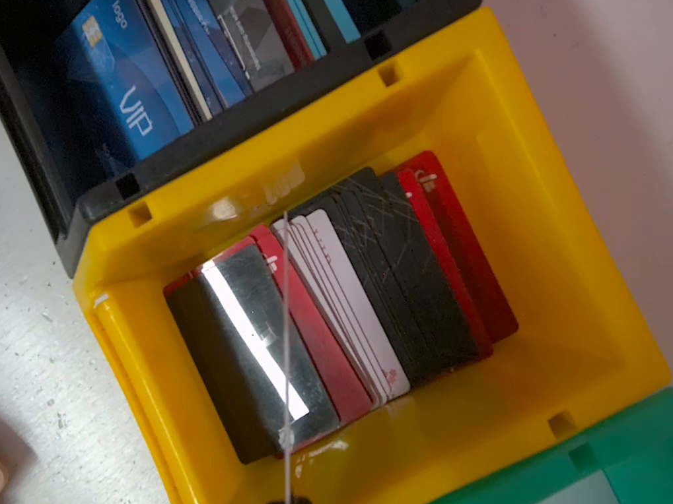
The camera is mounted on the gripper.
is the spot at pixel (395, 245) closer than 40 cm to the camera
yes
is the spot at pixel (104, 407) closer than 30 cm to the camera
yes
is the spot at pixel (286, 442) closer than 41 cm to the camera
yes
